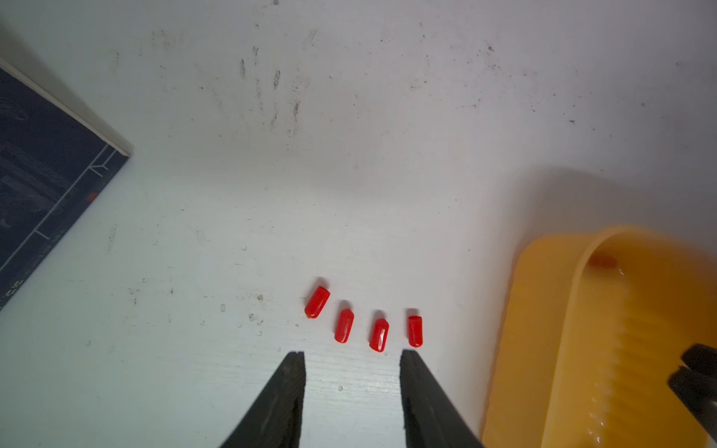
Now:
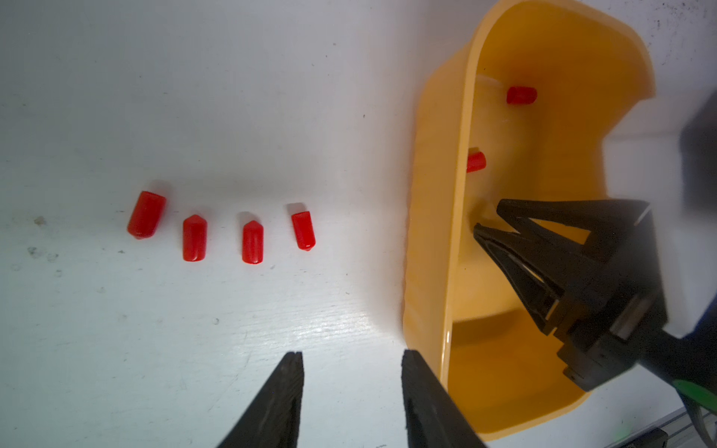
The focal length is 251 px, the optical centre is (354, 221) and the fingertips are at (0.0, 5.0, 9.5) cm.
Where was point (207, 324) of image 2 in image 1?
[334, 389]
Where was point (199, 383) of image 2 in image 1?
[318, 436]
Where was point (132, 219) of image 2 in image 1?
[308, 304]
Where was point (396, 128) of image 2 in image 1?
[492, 261]
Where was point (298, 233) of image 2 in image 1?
[411, 333]
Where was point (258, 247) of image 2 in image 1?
[383, 339]
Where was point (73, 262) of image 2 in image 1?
[269, 327]
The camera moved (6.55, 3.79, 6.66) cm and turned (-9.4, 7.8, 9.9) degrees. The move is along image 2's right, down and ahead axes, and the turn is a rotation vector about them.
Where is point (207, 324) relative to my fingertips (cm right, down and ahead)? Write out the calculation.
Same point in image 1: (334, 389)
Lens distortion: small
Corrected for the turn = (334, 389) rotated by (9.4, -7.8, -9.9) degrees = (326, 340)
Parallax in x = 326 − 207 = 119 px
Pixels from centre = 326 − 354 = -28 px
Depth = (focal length × move right − pixels from centre × move ahead) ÷ parallax = (251 × 6.55 − (-28) × 6.66) ÷ 119 = (1644.05 − (-186.48)) ÷ 119 = 1830.53 ÷ 119 = 15.4 cm
Right of the camera ≈ -9.0 cm
Down from the camera ≈ 5.9 cm
From the fingertips = (right, down, depth) − fingertips = (-9.0, 5.9, 15.4) − (0.0, 5.0, 9.5) = (-9.0, 0.9, 5.9) cm
Is that point where the fingertips would close? no
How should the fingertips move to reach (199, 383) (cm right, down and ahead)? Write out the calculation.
Same point in image 1: (318, 436)
Lens distortion: small
Corrected for the turn = (318, 436) rotated by (9.4, -7.8, -9.9) degrees = (320, 381)
Parallax in x = 320 − 199 = 121 px
Pixels from centre = 320 − 354 = -34 px
Depth = (focal length × move right − pixels from centre × move ahead) ÷ parallax = (251 × 6.55 − (-34) × 6.66) ÷ 121 = (1644.05 − (-226.44)) ÷ 121 = 1870.49 ÷ 121 = 15.5 cm
Right of the camera ≈ -9.6 cm
Down from the camera ≈ 9.4 cm
From the fingertips = (right, down, depth) − fingertips = (-9.6, 9.4, 15.5) − (0.0, 5.0, 9.5) = (-9.6, 4.4, 6.0) cm
Is that point where the fingertips would close? no
